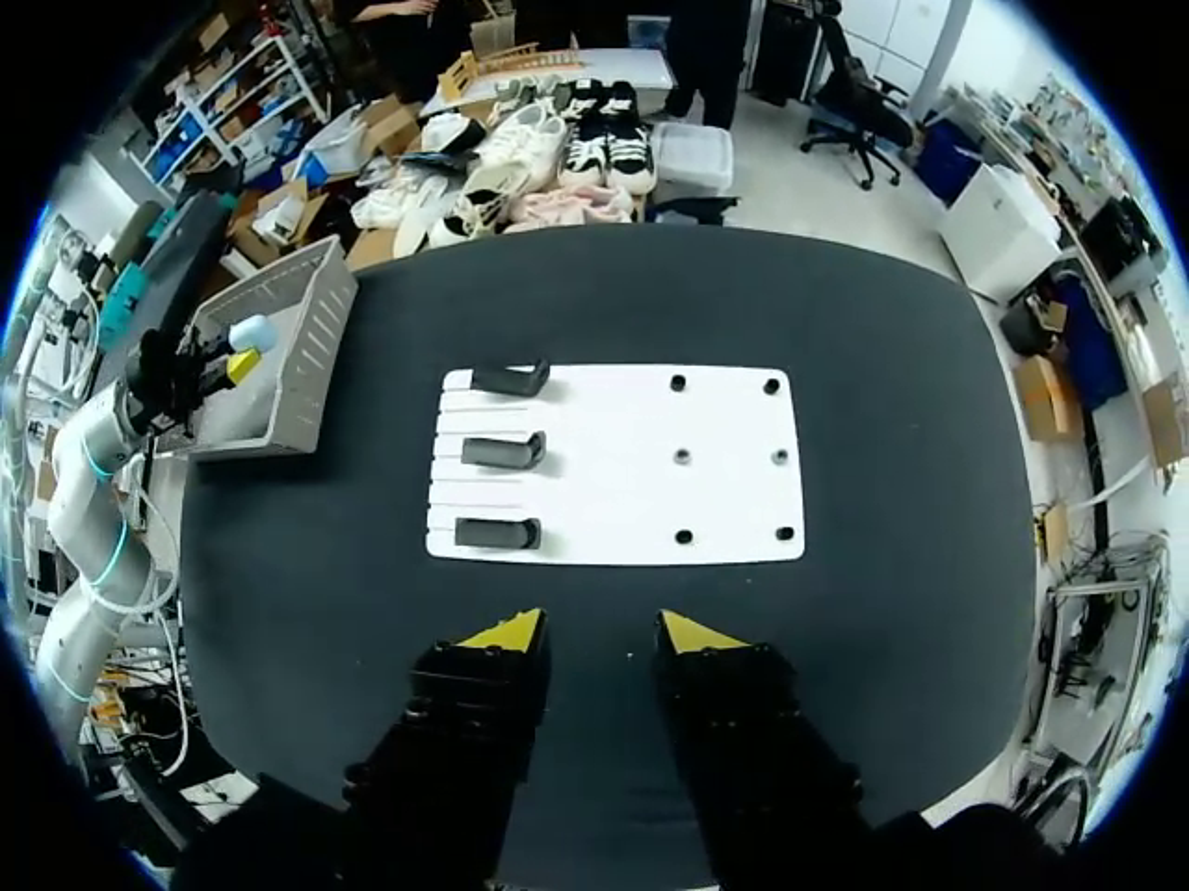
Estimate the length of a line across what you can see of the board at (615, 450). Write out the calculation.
Real span ~ 16.0 cm
Edge pixels: (615, 364), (615, 565)
Span in the image = 565 - 364 = 201 px
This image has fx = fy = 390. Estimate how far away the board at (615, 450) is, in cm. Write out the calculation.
Distance from the camera = focal length * real span / span in the image = 390 * 16.0 / 201 = 31.0 cm
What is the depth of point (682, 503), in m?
0.29
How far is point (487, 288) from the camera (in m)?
0.35
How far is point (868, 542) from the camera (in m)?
0.28
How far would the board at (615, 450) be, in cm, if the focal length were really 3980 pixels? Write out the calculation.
Distance from the camera = focal length * real span / span in the image = 3980 * 16.0 / 201 = 316.8 cm
